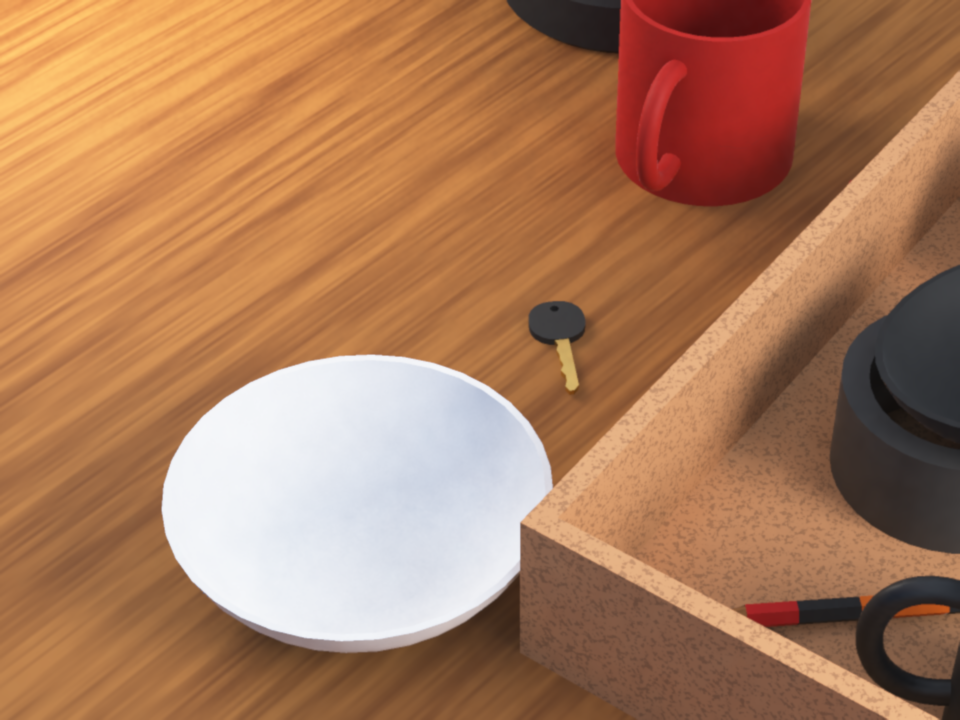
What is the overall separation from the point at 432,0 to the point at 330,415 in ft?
1.147

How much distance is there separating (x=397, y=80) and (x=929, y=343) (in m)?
0.355

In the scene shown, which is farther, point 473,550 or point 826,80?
point 826,80

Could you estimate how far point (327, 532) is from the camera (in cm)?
84.3

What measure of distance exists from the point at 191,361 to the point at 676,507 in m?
0.231

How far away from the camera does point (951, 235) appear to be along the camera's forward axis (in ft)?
3.207

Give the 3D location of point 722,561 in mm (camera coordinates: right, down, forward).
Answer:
(98, 81, 830)

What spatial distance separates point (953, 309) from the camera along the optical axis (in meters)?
0.856

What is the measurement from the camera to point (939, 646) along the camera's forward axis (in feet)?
2.616

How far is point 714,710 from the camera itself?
743 millimetres

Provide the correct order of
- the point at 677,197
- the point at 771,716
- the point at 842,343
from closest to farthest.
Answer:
1. the point at 771,716
2. the point at 842,343
3. the point at 677,197

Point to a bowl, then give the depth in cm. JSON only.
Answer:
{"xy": [355, 501], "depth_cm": 85.5}

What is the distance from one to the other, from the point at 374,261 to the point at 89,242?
0.138m

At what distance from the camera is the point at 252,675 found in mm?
795

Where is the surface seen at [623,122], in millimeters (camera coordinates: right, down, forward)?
(70, -115, 1003)

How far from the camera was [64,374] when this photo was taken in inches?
36.20

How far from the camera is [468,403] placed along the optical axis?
853 mm

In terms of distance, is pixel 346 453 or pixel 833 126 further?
pixel 833 126
